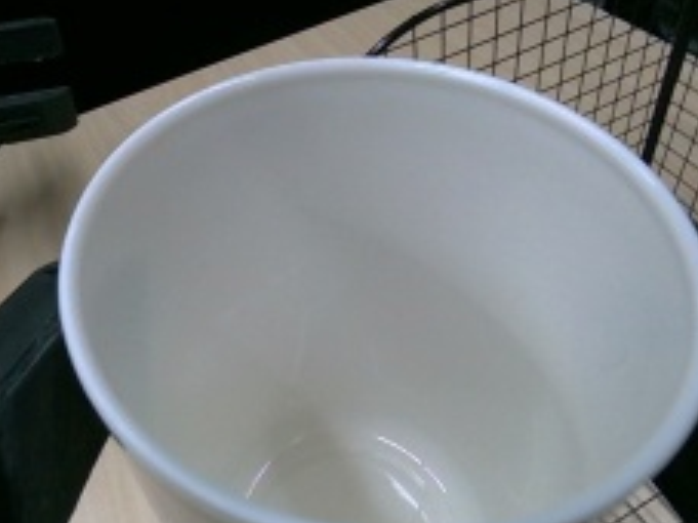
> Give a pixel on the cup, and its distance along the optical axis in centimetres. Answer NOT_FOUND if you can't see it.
column 395, row 333, 12.2cm
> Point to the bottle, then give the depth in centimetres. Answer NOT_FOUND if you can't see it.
NOT_FOUND
